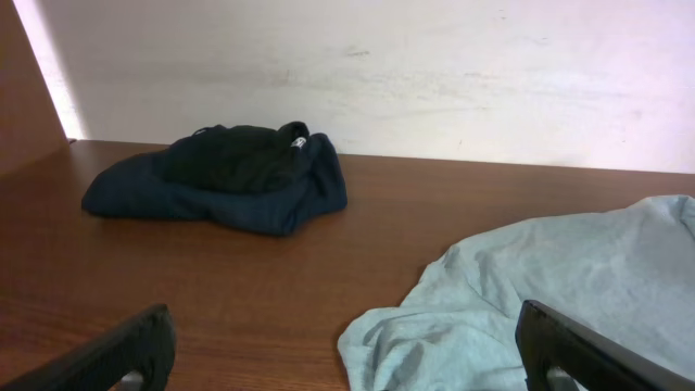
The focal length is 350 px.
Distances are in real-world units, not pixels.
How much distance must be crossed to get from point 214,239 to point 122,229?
0.380 feet

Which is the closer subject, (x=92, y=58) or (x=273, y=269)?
(x=273, y=269)

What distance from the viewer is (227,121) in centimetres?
62.3

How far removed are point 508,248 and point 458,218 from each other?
0.253 feet

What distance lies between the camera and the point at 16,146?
1.809ft

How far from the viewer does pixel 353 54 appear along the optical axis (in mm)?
549

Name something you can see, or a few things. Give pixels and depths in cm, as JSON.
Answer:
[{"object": "dark navy garment", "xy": [261, 211], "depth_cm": 39.4}]

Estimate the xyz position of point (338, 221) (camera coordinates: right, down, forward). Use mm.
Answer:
(-13, 31, 441)

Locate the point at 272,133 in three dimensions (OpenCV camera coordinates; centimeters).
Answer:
(-11.7, -9.7, 54.1)

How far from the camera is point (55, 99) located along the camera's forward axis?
624mm

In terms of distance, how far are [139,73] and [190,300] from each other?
460 mm

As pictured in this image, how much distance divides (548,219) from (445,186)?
144mm

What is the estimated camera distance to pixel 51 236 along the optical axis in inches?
15.66

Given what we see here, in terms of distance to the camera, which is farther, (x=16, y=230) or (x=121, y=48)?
(x=121, y=48)

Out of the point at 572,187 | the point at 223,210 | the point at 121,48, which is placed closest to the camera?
the point at 223,210

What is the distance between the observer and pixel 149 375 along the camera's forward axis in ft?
0.276

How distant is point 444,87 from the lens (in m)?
0.561

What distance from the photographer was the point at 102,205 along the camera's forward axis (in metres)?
0.416
